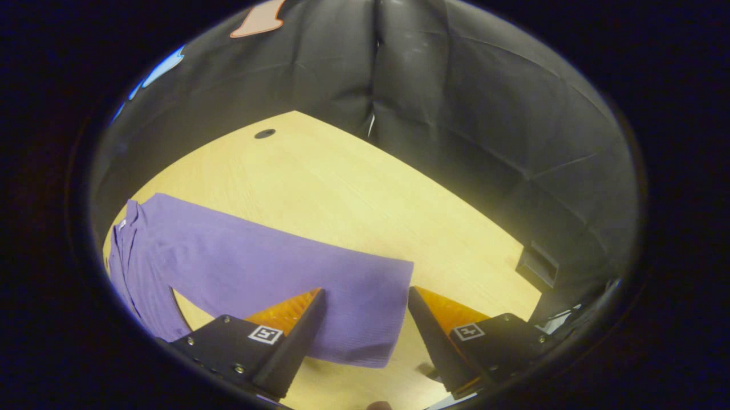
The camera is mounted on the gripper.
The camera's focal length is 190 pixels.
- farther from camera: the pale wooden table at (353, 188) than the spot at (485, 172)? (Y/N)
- N
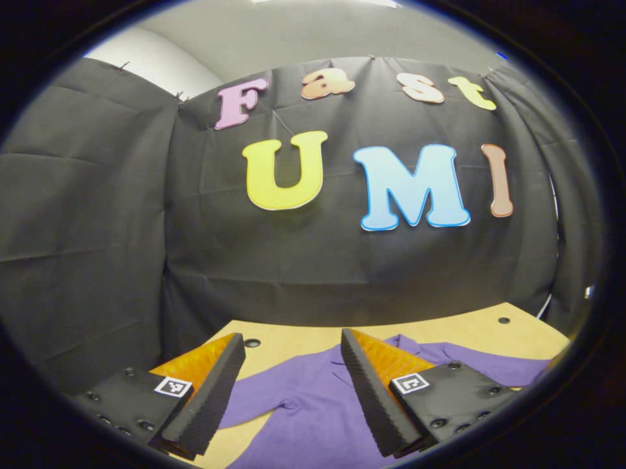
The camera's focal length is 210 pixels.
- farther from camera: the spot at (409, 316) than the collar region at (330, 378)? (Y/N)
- Y
